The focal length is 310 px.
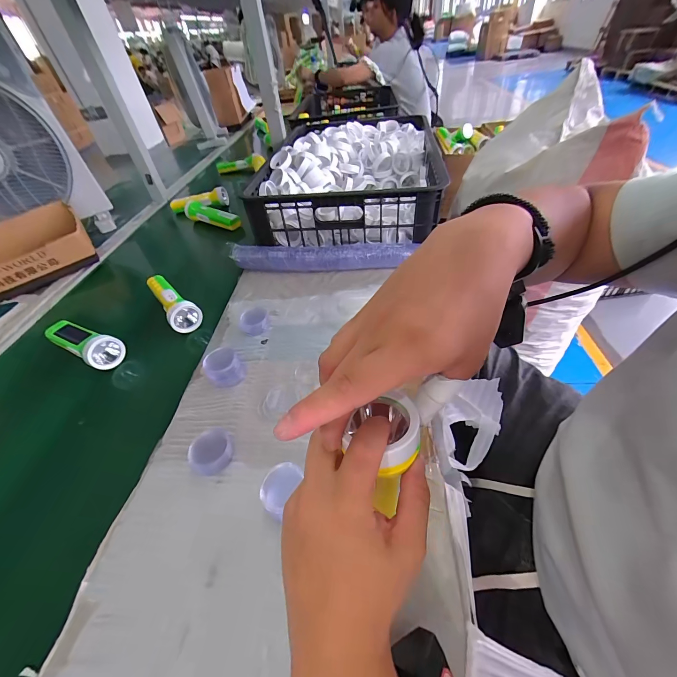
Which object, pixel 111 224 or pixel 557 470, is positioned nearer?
pixel 557 470

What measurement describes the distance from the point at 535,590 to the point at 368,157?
86.5cm

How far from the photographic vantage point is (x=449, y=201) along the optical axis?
1.173 m

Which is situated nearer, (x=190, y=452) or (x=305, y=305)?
(x=190, y=452)

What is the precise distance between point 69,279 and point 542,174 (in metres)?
0.981

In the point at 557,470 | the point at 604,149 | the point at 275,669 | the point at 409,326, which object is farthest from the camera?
the point at 604,149

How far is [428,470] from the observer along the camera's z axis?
33.6 cm

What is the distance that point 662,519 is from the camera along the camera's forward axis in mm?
203

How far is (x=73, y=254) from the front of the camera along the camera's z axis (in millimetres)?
686

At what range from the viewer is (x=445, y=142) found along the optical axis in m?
1.217

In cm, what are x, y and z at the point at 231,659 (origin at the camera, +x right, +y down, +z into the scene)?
(-8.5, 25.3, 24.3)

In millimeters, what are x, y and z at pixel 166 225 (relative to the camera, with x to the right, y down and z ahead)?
(-587, -385, 1051)

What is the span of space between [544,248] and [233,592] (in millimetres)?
378

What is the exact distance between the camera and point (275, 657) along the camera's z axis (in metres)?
0.240

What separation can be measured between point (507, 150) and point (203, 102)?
131.8 centimetres

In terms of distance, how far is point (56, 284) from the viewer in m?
0.673

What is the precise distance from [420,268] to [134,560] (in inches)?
14.55

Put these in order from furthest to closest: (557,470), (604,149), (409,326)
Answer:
1. (604,149)
2. (557,470)
3. (409,326)

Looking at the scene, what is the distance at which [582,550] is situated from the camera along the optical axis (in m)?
0.261

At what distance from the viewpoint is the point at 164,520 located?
316 millimetres

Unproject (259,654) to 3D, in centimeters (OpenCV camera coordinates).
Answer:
(-6.2, 24.9, 24.2)

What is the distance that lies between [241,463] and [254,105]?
7.550 ft
